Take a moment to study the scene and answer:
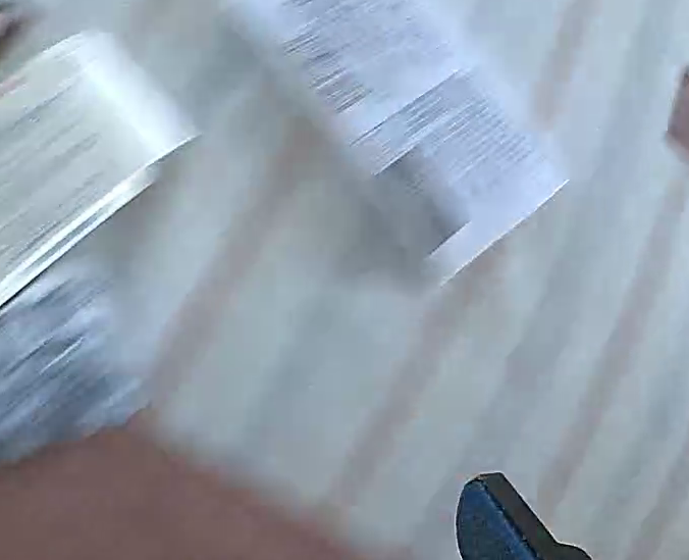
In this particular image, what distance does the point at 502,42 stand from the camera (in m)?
0.246

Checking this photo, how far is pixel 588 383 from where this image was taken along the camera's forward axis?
0.789 feet

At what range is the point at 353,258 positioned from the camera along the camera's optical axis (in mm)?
233

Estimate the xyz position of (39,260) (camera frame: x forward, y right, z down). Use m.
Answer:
(0.206, -0.108, -0.008)

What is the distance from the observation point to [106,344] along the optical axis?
0.215 meters

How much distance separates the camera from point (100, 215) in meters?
0.211

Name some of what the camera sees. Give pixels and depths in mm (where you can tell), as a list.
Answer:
- printed carton (29, 170): 209 mm
- printed white box (395, 99)
- silver wrapper (8, 385): 204 mm

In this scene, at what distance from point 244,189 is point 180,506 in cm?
11.8

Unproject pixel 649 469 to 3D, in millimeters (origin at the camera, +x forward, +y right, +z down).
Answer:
(244, 137, 78)

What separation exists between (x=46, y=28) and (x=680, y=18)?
0.294m

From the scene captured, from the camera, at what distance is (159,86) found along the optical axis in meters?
0.228

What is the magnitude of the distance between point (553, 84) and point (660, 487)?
0.176 metres

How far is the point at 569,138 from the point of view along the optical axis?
24.6 cm

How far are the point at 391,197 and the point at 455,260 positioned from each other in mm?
33

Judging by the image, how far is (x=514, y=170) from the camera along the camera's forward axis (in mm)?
240
